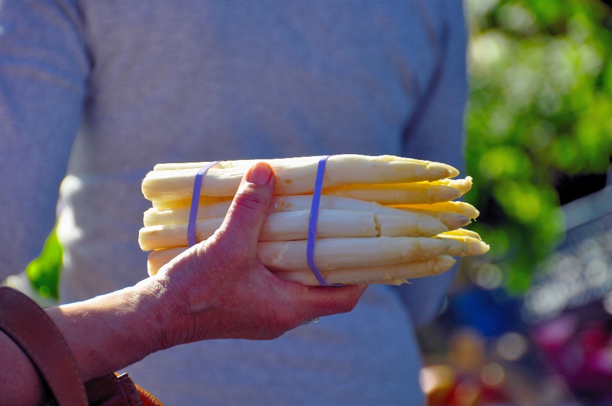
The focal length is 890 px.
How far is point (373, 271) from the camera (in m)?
0.586
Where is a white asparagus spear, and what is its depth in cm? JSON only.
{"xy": [295, 175], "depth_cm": 58.8}
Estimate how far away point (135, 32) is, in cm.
67.0
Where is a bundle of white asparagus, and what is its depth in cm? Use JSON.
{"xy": [350, 218], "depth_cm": 57.8}
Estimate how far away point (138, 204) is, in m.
0.700
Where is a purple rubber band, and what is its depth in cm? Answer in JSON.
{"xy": [313, 222], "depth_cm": 57.9}
